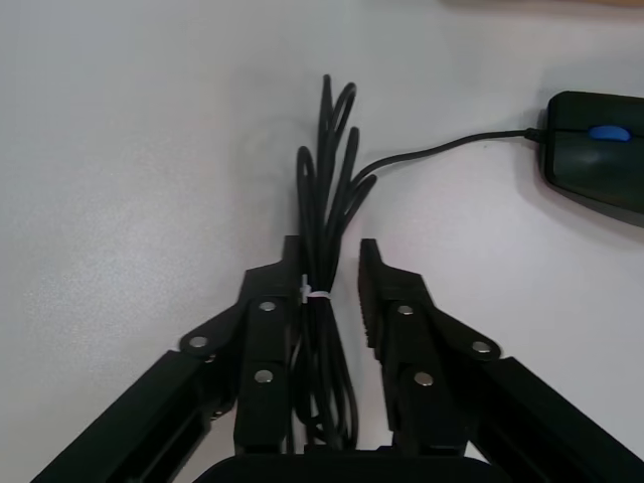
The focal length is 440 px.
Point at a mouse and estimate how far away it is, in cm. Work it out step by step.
Location: (641, 162)
Edge pixels: (623, 220), (636, 96)
Size in the image = √((636 - 623)² + (220 - 96)²) = 125 px
Actual size ≈ 5.9 cm
Depth = focal length · actual size / size in the image = 440 · 5.9 / 125 = 20.8 cm
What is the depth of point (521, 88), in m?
0.22
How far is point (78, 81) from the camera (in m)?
0.18
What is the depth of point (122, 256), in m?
0.17
